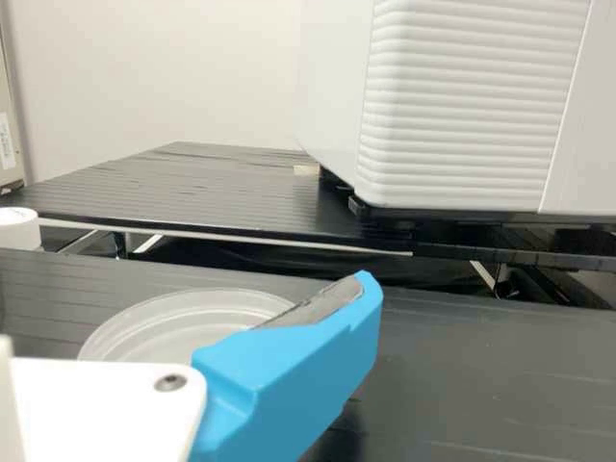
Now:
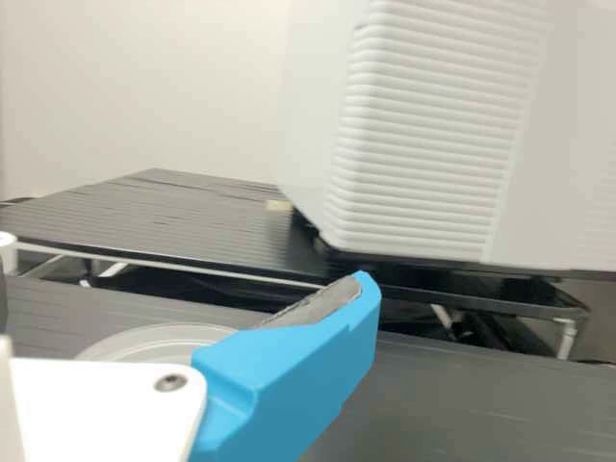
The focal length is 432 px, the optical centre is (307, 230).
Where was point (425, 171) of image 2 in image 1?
[470, 110]
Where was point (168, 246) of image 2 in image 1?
[193, 215]
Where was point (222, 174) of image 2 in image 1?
[247, 143]
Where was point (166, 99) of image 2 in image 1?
[185, 68]
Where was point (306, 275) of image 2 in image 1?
[338, 237]
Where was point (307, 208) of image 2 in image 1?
[337, 169]
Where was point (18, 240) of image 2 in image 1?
[40, 215]
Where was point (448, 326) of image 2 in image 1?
[490, 286]
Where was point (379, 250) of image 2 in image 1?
[419, 204]
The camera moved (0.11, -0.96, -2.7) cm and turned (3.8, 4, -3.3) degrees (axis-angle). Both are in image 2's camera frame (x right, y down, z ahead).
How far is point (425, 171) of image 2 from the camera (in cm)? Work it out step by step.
Match in image 1: (470, 110)
Lens distortion: small
Without the rotation = (470, 110) rotated by (-3.8, -4, 3.3) degrees = (440, 151)
Disparity in y = 151 − 171 = -20 px
Pixels from centre = 151 − 230 = -79 px
Depth = (focal length × move down − pixels from centre × move ahead) ÷ disparity = (432 × (-0.96) − (-79) × (-2.7)) ÷ (-20) = (-414.72 − 213.3) ÷ (-20) = -628.02 ÷ (-20) = 31.4 cm
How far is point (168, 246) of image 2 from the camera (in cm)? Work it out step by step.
Match in image 1: (193, 215)
Lens distortion: small
Without the rotation = (193, 215) rotated by (-3.8, -4, 3.3) degrees = (160, 236)
Disparity in y = 236 − 246 = -10 px
Pixels from centre = 236 − 230 = 6 px
Depth = (focal length × move down − pixels from centre × move ahead) ÷ disparity = (432 × (-0.96) − 6 × (-2.7)) ÷ (-10) = (-414.72 − (-16.2)) ÷ (-10) = -398.52 ÷ (-10) = 39.9 cm
